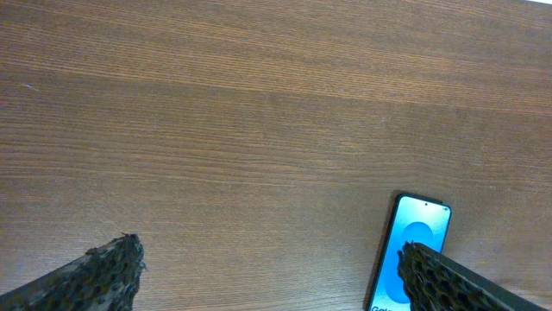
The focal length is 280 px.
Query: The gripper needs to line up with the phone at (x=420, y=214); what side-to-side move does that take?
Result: right 0.178 m
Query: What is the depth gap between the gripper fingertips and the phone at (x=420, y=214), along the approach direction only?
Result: 0.207 m
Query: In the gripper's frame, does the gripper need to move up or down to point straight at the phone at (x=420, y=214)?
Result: down
